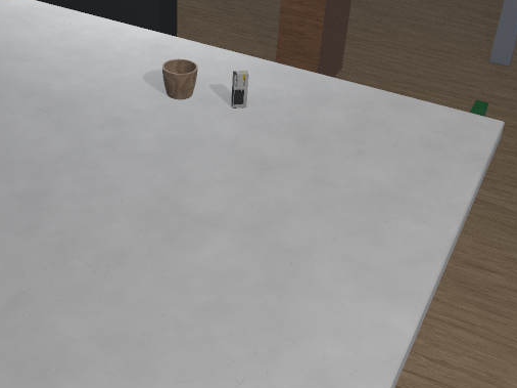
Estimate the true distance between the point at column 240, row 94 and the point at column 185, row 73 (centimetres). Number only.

9.4

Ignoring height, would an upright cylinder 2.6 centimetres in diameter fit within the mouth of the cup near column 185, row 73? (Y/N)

Y

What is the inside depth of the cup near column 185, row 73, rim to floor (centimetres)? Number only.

3.6

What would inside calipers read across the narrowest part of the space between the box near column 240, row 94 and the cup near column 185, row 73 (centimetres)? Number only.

5.3

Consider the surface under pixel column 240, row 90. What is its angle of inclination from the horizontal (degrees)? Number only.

90

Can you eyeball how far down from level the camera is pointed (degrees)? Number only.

34

